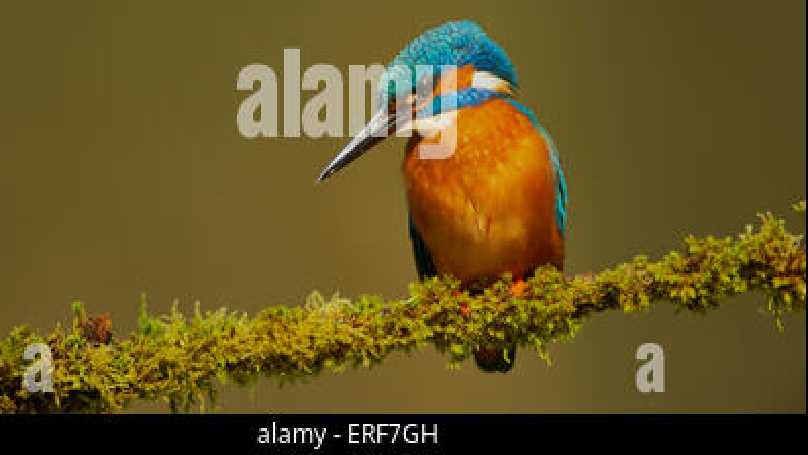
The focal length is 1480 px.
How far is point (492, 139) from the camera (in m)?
0.532
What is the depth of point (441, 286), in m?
0.480
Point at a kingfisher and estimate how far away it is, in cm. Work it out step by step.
Position in the image: (470, 164)
Edge pixels: (425, 33), (511, 368)
Size in pixels = √((511 − 425)² + (368 − 33)²) = 346 px
True size ≈ 12.5 cm
Distance = focal length × true size / size in pixels = 1480 × 12.5 / 346 = 53.5 cm
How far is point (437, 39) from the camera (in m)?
0.539
